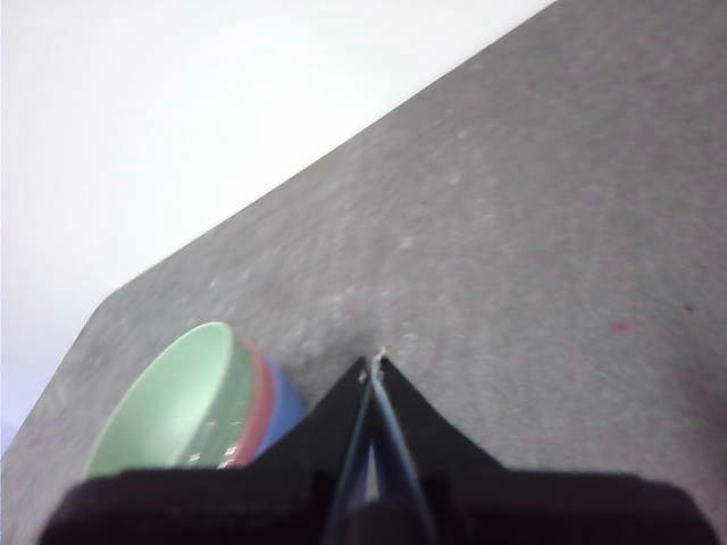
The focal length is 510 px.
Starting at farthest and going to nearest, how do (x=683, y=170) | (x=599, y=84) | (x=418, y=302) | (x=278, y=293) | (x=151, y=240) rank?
1. (x=151, y=240)
2. (x=278, y=293)
3. (x=599, y=84)
4. (x=418, y=302)
5. (x=683, y=170)

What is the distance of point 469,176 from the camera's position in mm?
517

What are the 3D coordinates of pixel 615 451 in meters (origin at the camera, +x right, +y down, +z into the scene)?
(0.125, 0.094, 0.267)

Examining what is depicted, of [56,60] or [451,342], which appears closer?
[451,342]

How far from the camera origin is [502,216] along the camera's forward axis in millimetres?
444

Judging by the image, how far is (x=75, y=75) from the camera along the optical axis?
754 mm

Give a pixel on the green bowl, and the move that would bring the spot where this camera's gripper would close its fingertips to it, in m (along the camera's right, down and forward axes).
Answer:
(172, 410), offset (-0.167, 0.091, 0.296)

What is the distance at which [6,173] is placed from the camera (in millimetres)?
862

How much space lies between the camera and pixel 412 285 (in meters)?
0.457

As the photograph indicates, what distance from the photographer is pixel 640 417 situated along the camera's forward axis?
0.885ft

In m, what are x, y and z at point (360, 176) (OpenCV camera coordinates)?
(-0.016, -0.126, 0.682)

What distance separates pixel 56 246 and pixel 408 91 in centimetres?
71.1

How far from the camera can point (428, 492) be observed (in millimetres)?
69

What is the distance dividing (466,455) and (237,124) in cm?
79.5

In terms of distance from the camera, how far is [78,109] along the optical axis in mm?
789

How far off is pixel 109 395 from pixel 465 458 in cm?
74.3

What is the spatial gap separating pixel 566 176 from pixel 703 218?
0.124 metres
